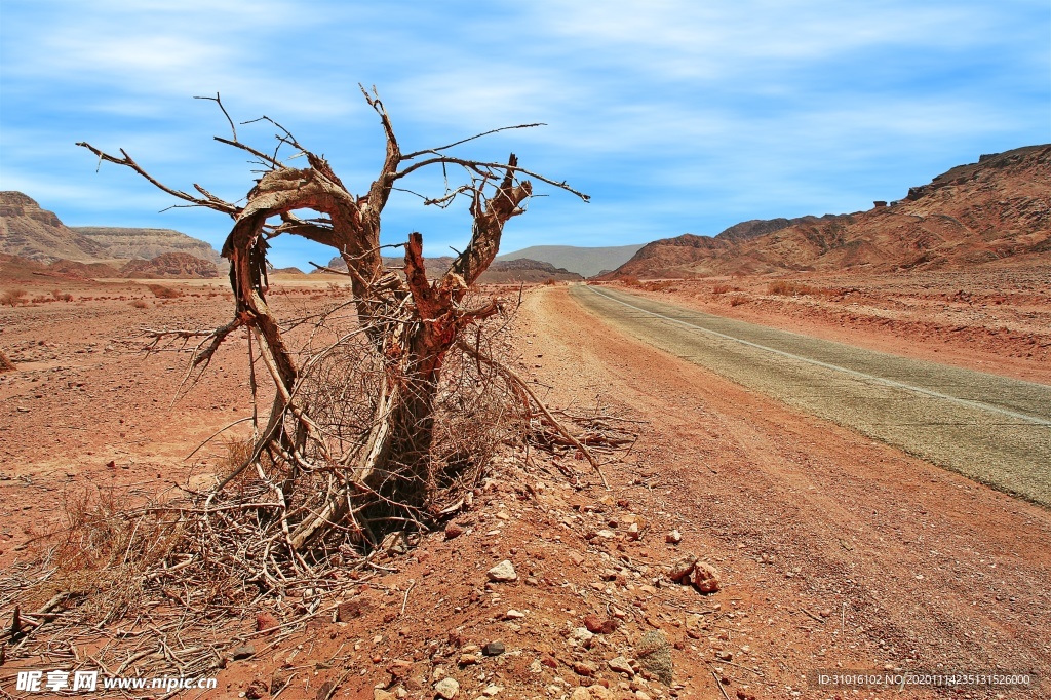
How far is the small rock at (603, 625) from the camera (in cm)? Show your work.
Endpoints: (583, 619), (617, 627)
Physical size ≈ 17.3 cm
Apparent size = √((617 − 583)² + (627 − 619)²) = 35 px
Focal length ≈ 670 px
Distance from the camera = focal length × physical size / apparent size = 670 × 17.3 / 35 = 331.2 cm
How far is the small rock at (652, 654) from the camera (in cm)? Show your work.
Endpoints: (659, 629), (664, 684)
Physical size ≈ 25.4 cm
Apparent size = √((664 − 659)² + (684 − 629)²) = 55 px
Distance from the camera = focal length × physical size / apparent size = 670 × 25.4 / 55 = 309.4 cm
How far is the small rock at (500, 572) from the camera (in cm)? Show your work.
Endpoints: (486, 573), (517, 573)
Physical size ≈ 16.3 cm
Apparent size = 517 − 486 = 31 px
Distance from the camera = focal length × physical size / apparent size = 670 × 16.3 / 31 = 352.3 cm
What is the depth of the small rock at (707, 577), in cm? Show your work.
Endpoints: (704, 561), (704, 593)
Physical size ≈ 18.5 cm
Apparent size = 593 − 561 = 32 px
Distance from the camera = focal length × physical size / apparent size = 670 × 18.5 / 32 = 387.3 cm
